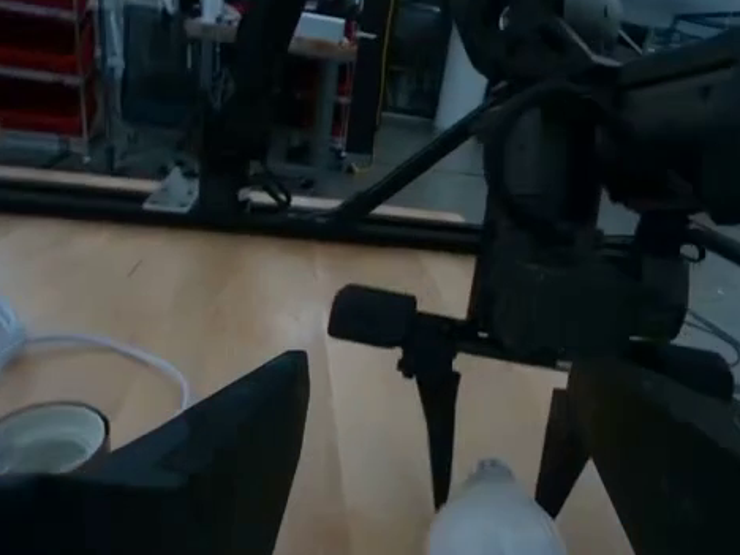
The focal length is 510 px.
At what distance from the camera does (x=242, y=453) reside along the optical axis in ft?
0.240

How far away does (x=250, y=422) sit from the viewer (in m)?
0.075

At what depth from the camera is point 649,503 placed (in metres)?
0.078

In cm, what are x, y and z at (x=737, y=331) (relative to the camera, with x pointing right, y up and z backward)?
(188.2, -27.5, -251.7)

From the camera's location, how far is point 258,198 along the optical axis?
2.137 ft

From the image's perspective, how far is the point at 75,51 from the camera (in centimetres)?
297.3

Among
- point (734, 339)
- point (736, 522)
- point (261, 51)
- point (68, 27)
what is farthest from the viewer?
point (68, 27)

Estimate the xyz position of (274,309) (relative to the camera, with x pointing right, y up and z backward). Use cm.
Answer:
(-8.4, -2.8, -45.4)

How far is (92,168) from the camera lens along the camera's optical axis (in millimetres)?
3249

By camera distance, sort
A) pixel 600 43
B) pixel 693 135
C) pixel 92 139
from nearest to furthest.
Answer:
pixel 693 135
pixel 600 43
pixel 92 139

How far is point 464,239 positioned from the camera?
65.5cm

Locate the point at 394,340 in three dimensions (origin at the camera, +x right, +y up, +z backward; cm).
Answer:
(1.2, -3.0, -24.0)

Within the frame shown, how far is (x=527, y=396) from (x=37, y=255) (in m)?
0.454

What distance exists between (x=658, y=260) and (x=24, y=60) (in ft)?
11.808

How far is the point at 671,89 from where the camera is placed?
194 mm

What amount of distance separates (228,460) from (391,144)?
14.815ft

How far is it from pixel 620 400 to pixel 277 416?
0.191ft

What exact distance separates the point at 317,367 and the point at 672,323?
25.0 cm

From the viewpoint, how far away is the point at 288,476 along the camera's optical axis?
93 millimetres

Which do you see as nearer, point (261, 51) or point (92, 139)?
point (261, 51)

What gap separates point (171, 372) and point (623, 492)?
32.4 cm

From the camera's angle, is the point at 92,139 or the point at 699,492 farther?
the point at 92,139
